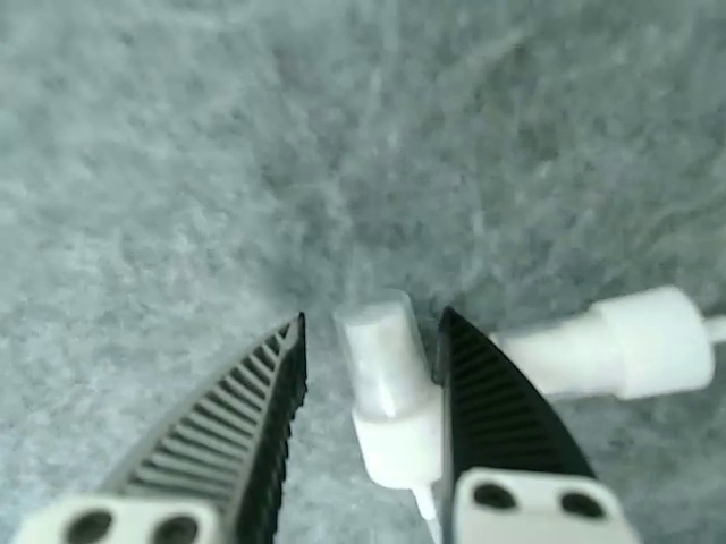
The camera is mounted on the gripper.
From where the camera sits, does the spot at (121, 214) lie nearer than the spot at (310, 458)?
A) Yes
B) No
A)

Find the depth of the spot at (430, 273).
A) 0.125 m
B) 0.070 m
A)

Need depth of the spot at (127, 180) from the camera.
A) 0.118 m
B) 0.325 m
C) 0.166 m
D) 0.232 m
A)

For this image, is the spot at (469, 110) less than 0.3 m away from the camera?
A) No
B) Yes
B)

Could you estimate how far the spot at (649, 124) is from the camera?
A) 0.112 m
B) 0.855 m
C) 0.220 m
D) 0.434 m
A)

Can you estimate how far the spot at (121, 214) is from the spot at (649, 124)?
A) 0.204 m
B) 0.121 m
B)

